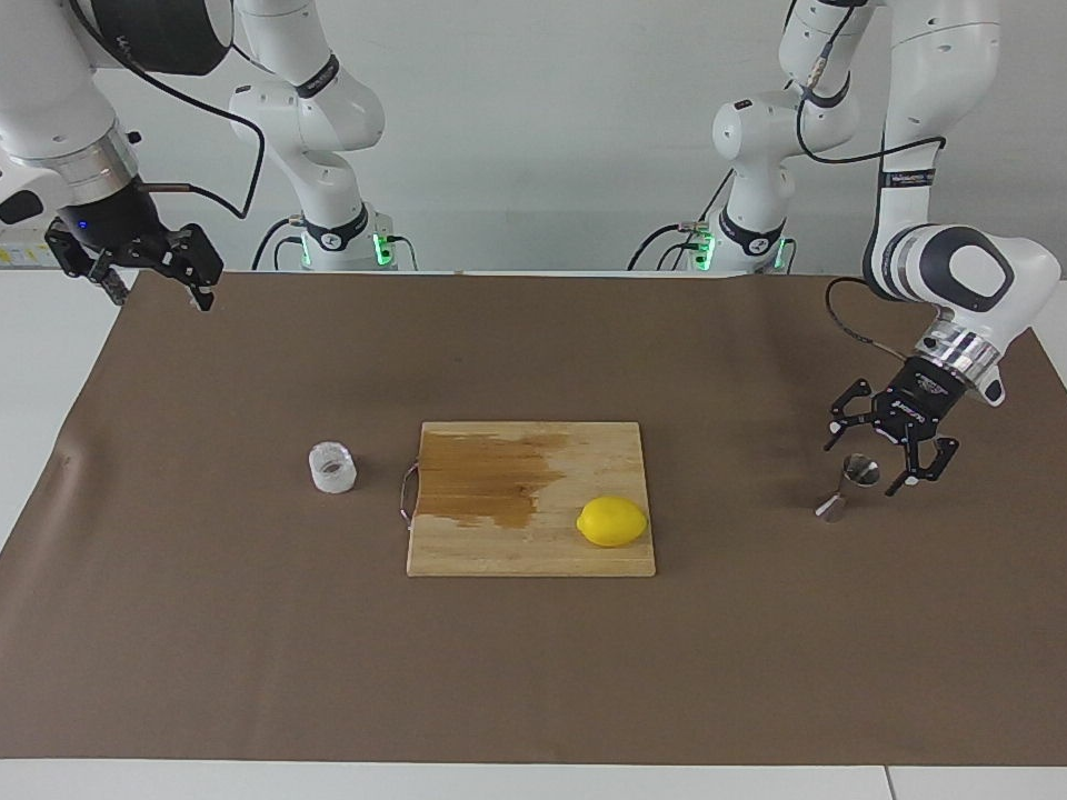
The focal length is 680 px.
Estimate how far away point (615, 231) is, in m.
1.989
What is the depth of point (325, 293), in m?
1.213
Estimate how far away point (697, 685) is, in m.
0.829
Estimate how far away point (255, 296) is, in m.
1.206
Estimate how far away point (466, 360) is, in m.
1.130
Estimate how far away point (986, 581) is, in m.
0.916
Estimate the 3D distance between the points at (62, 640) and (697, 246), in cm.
126.6
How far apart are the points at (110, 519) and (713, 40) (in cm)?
151.3
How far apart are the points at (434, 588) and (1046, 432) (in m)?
0.962
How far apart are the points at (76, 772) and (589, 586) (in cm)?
63.0
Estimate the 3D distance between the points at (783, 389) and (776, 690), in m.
0.467
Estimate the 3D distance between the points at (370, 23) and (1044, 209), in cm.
188.7
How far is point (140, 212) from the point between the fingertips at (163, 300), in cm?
14.0
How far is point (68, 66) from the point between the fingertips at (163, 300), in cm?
27.5
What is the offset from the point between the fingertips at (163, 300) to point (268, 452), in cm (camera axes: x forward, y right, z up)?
29.3, -0.2, -18.5
